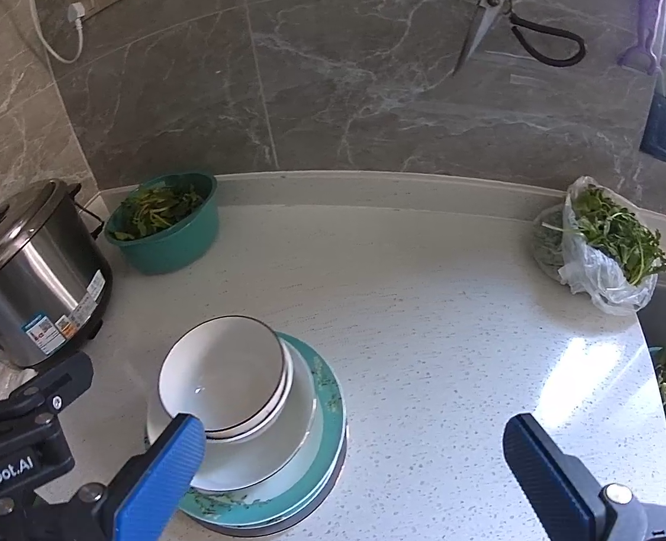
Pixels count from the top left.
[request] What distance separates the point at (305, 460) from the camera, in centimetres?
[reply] 24.4 centimetres
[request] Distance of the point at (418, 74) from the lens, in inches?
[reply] 15.9 inches
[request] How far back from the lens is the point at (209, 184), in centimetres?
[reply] 52.6 centimetres
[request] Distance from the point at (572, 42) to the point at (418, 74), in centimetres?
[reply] 20.8 centimetres
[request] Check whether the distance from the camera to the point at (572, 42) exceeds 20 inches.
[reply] No
